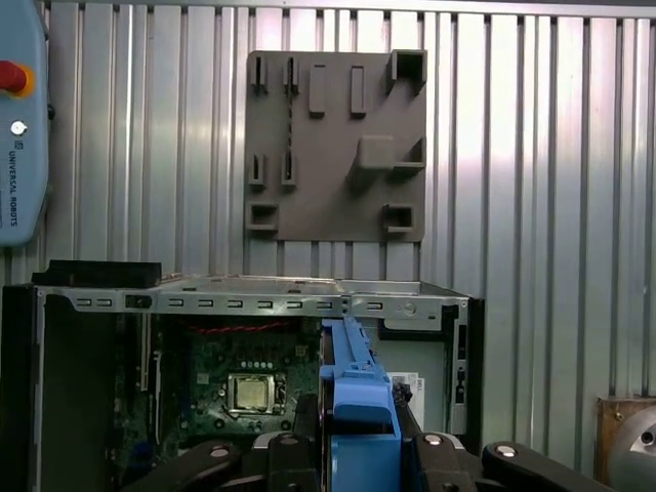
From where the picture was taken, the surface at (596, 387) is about 476 mm away.
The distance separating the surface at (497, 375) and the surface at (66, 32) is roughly 645 mm.
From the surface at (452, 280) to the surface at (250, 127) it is 293 mm.
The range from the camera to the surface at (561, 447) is 476 mm.
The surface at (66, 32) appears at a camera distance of 466 mm.
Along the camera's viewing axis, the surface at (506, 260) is 475 mm out.
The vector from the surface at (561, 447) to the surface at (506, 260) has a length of 232 mm.
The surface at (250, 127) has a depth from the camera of 463 mm.
